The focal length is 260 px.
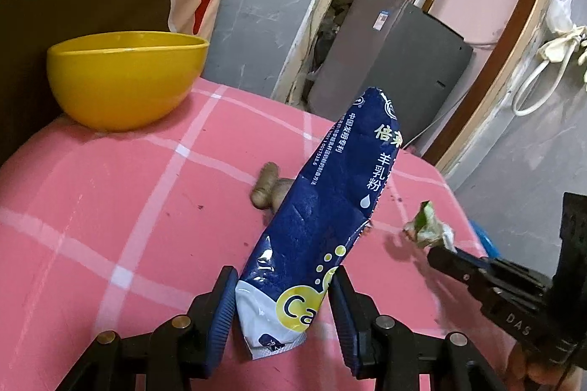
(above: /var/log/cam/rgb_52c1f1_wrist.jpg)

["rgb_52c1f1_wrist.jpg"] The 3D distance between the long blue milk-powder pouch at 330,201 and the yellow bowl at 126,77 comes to 5.5 inches.
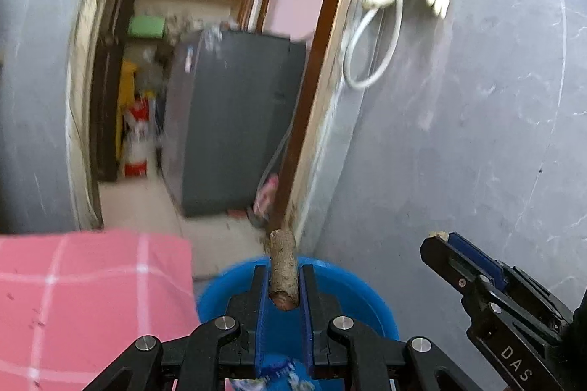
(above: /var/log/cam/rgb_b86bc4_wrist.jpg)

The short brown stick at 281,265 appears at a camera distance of 4.4 inches.
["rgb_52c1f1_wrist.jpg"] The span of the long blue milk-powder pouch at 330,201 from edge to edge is 1.6 inches.
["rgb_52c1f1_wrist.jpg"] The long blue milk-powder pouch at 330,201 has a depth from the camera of 4.9 inches.
